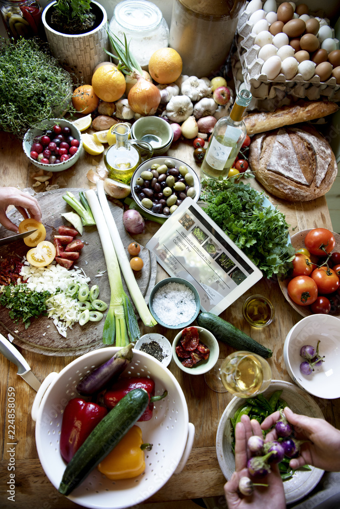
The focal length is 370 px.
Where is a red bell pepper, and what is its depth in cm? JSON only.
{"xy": [78, 425], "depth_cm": 65.3}
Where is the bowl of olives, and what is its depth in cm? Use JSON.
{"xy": [163, 185], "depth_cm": 95.3}
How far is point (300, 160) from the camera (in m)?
1.019
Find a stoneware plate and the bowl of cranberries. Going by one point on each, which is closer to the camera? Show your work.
Stoneware plate: at (296, 405), depth ≈ 76.9 cm
Bowl of cranberries: at (53, 144), depth ≈ 95.1 cm
Comparison: 76.9 < 95.1
Closer to the camera: stoneware plate
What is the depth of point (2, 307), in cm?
82.5
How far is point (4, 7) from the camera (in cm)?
96.9
